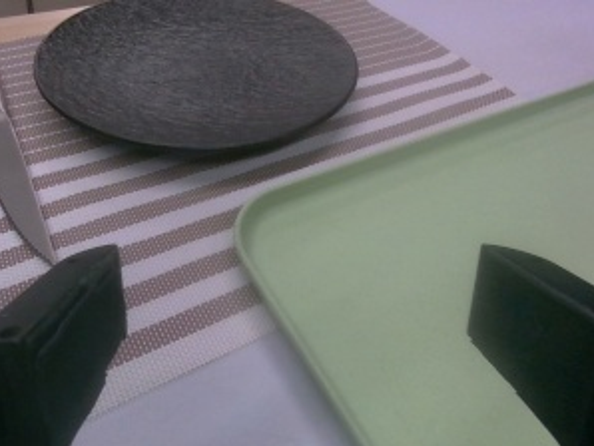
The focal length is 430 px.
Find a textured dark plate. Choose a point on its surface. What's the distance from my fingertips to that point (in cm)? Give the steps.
Where the fingertips would meet: pixel (292, 267), depth ≈ 11.4 cm
Textured dark plate: pixel (196, 68), depth ≈ 30.2 cm
Forward = object depth − fingertip depth = 30.2 − 11.4 = 18.8 cm
Right of the fingertips ≈ -5.1 cm
Down from the fingertips ≈ -12.7 cm
Total distance = √(forward² + right² + down²) = √(18.8² + (-5.1)² + (-12.7)²) = 23.3 cm
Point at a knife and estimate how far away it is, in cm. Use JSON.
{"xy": [6, 158], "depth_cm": 23.7}
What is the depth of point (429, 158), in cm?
25.8
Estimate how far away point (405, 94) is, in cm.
30.9
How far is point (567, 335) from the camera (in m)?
0.070
